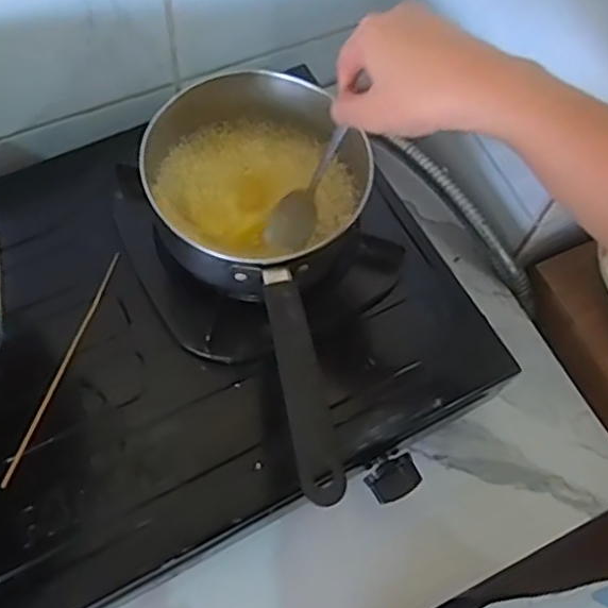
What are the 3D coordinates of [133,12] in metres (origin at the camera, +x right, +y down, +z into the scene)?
(-0.141, -0.241, 0.561)

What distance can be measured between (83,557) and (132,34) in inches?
16.41

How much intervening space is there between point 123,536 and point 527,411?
0.360m

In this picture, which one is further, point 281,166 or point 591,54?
point 281,166

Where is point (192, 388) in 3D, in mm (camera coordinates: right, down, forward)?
(-84, 64, 523)

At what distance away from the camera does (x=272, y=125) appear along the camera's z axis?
56.9 centimetres

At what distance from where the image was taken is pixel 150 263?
562mm

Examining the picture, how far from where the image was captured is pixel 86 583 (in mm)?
471

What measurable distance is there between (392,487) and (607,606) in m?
0.293

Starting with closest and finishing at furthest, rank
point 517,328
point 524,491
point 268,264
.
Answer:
1. point 268,264
2. point 524,491
3. point 517,328

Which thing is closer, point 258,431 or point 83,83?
point 258,431

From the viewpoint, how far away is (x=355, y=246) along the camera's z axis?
1.880 ft

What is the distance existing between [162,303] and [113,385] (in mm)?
76

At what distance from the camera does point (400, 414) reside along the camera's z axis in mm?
526

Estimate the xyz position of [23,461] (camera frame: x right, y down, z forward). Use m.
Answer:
(-0.198, 0.111, 0.487)

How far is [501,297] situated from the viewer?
669 mm

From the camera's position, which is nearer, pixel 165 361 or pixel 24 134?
pixel 165 361

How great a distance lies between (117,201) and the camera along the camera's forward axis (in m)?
0.576

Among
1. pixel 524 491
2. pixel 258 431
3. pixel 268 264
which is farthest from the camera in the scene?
pixel 524 491

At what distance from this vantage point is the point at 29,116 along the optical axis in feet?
1.984

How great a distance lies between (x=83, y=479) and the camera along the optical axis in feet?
1.609

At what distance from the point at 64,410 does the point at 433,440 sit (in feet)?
1.007

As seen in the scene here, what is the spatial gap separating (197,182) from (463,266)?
0.290 meters
